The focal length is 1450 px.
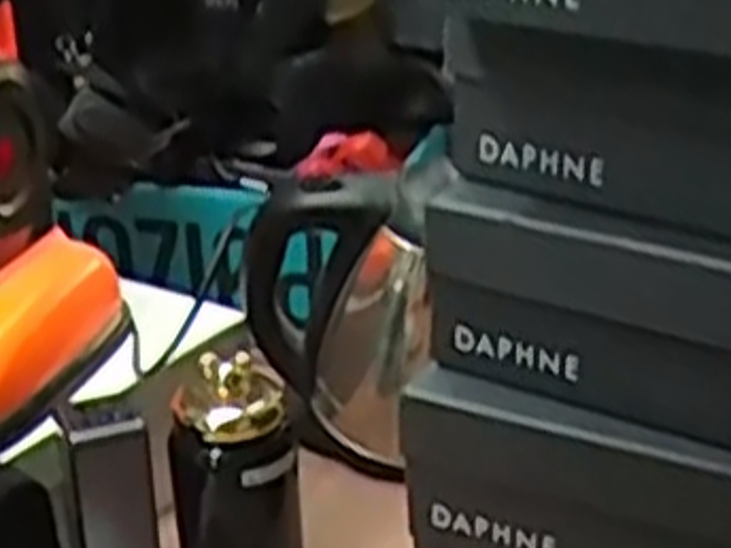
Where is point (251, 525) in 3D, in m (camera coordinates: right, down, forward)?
(-0.069, 0.153, 0.874)

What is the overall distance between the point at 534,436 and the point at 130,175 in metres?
0.518

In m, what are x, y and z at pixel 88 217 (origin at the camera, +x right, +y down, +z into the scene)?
(-0.223, -0.045, 1.166)

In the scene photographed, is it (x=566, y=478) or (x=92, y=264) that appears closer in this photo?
(x=566, y=478)

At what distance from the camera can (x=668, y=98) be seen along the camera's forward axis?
2.083 feet

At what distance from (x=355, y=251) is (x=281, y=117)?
0.243m

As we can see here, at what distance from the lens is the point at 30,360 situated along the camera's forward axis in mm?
880

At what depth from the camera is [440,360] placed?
0.767 m

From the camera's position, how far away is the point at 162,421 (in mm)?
847

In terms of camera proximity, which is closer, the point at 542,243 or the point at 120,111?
the point at 542,243

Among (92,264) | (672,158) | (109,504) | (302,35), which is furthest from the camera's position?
(302,35)

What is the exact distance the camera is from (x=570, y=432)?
2.342 ft

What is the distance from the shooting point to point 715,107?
25.15 inches

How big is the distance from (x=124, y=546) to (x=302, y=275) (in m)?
0.316

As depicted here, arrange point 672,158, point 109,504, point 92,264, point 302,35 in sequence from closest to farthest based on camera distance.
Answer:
1. point 672,158
2. point 109,504
3. point 92,264
4. point 302,35

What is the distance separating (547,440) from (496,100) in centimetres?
16.9

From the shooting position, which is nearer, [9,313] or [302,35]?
[9,313]

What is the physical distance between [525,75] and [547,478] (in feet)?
0.661

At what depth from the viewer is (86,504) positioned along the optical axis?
84.4 centimetres

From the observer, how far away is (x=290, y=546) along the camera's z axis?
0.879 meters

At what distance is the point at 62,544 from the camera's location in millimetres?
843

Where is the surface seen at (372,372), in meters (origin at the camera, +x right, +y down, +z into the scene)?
(0.005, 0.067, 0.975)

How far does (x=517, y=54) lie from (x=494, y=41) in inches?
0.57
